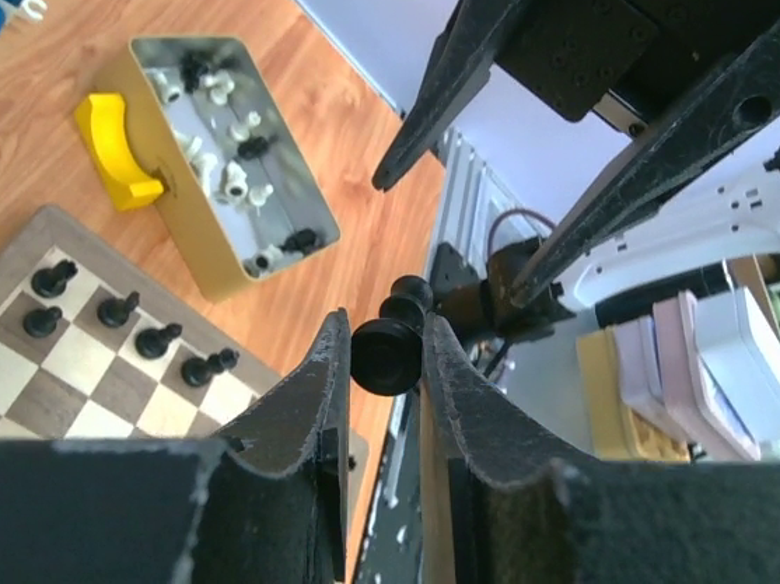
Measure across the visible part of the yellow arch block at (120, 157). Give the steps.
Physical size ≈ 8.0 cm
Edge pixels: (92, 94), (142, 206)
Size in the image = √((142 − 92)² + (206 − 94)²) = 123 px
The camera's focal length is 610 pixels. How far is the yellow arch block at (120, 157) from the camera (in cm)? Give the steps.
Depth = focal length × physical size ÷ size in the image = 610 × 8.0 ÷ 123 = 39.7 cm
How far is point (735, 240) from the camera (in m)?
0.465
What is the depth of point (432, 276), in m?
0.671
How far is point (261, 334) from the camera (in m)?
0.468
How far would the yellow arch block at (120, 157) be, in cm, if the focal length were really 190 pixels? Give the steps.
Depth = focal length × physical size ÷ size in the image = 190 × 8.0 ÷ 123 = 12.4 cm
